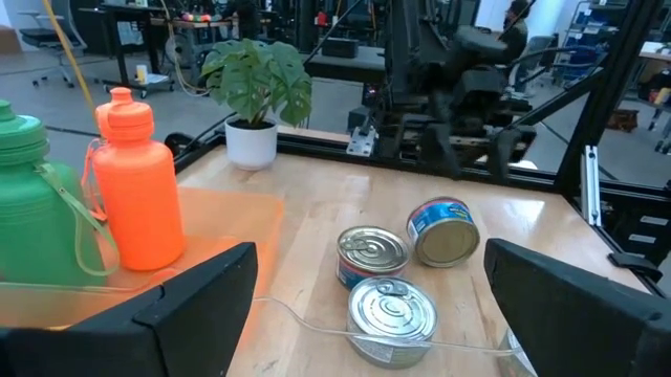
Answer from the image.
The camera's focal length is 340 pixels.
What width must the gripper clear to close on the tin can at pixel 373,256? (Unit: m)
0.082
Compute the depth of the tin can at pixel 373,256 in camera coordinates. (Unit: m)
0.380
